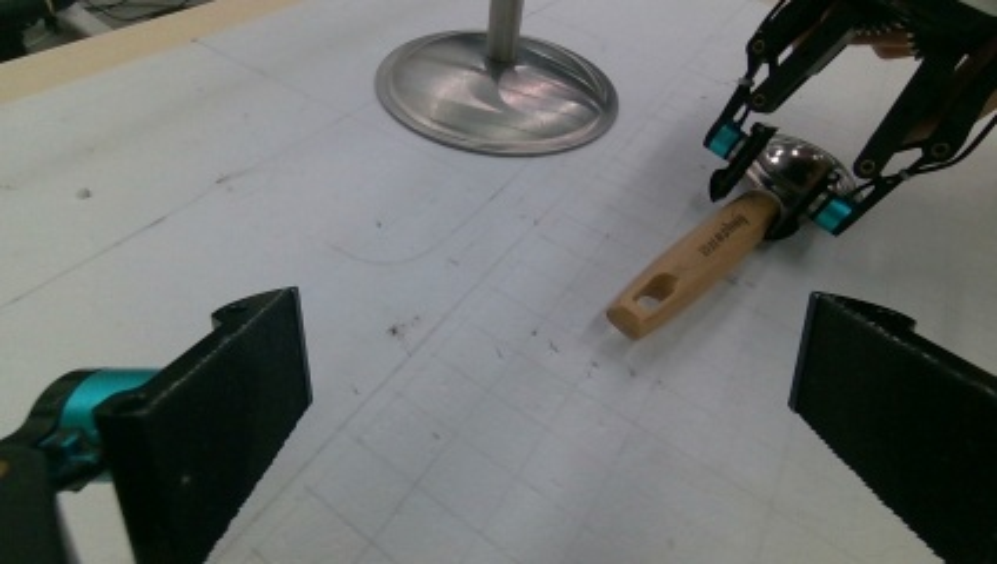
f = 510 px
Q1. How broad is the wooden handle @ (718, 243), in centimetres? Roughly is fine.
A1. Roughly 2 cm

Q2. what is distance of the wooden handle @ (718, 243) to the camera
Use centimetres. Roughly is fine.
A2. Roughly 21 cm

